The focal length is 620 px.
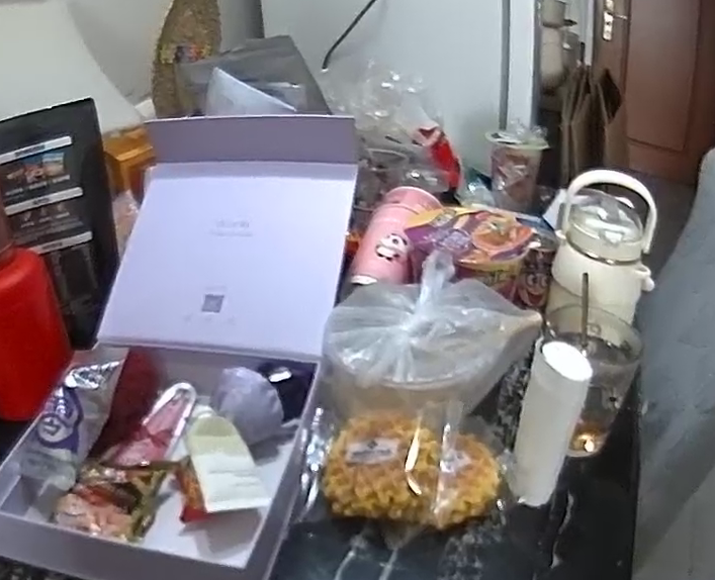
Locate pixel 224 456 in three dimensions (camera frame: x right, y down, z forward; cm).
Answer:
(-9.9, 12.2, 44.2)

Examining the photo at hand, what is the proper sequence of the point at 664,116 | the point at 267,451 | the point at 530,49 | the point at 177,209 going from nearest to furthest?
the point at 267,451 → the point at 177,209 → the point at 530,49 → the point at 664,116

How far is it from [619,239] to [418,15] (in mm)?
665

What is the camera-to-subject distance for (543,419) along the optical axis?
1.421 ft

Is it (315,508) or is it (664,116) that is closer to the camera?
(315,508)

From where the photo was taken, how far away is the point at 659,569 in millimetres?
1221

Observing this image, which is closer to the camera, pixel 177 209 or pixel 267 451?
pixel 267 451

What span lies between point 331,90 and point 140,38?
1.070 feet

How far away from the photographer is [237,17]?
3.853 ft

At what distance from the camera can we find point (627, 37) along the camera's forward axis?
10.955 ft

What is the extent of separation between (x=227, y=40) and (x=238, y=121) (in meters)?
0.639

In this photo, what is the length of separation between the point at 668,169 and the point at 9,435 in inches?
157.09

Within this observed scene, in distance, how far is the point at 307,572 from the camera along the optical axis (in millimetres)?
404

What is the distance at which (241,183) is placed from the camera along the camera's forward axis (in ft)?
2.077

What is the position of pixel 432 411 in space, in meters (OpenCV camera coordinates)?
(0.058, 0.091, 0.469)

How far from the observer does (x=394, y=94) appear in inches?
33.92

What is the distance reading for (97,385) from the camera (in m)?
0.453

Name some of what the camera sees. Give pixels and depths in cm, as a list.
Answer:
- open lilac box [121, 556]: 36.1 cm
- bagged waffle pack [410, 470]: 43.3 cm
- grey-purple pouch [253, 399]: 48.4 cm
